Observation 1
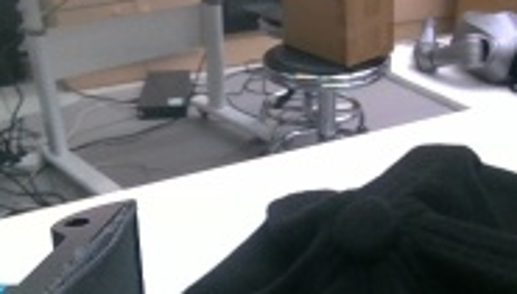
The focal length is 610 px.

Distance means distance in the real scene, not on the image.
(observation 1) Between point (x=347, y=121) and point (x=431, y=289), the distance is 5.9 ft.
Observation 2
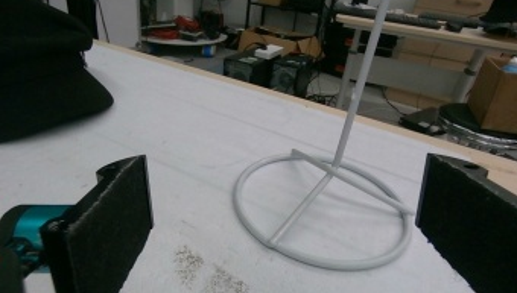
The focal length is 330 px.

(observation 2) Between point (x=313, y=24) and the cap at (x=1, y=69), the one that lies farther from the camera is point (x=313, y=24).
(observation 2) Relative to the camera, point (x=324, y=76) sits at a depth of 8.8 ft.
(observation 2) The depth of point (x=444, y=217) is 0.3 ft.
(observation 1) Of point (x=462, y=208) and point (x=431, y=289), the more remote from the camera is point (x=462, y=208).
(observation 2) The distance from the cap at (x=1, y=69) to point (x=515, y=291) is 1.2 ft.
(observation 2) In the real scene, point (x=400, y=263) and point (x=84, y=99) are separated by 1.0 ft, point to point.
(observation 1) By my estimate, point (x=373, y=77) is 4.7 ft from the camera.
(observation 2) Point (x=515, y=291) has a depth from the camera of 0.2 ft.
